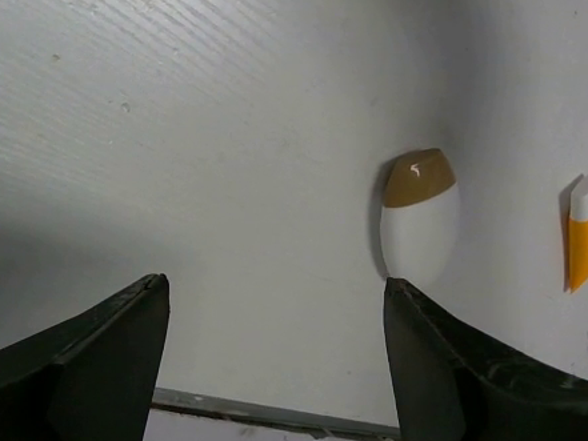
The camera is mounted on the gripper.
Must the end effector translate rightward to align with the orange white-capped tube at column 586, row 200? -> Yes
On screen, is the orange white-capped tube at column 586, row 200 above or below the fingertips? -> Above
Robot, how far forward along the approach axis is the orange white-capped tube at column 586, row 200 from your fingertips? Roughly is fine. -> 0.21 meters
